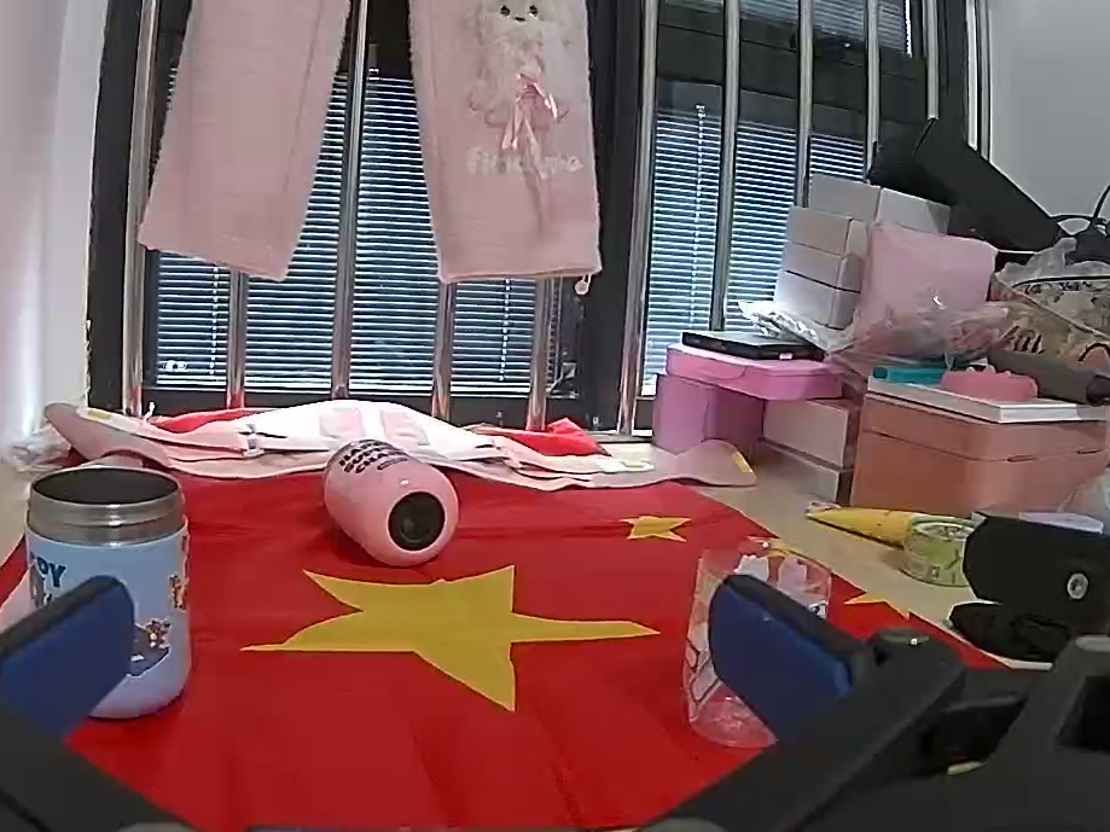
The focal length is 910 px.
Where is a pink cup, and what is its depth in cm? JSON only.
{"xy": [390, 519], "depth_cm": 67.1}
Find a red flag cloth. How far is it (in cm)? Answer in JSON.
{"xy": [382, 704], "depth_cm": 45.5}
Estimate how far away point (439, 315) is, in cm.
117.7
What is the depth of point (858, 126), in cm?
131.3
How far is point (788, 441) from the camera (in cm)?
105.6
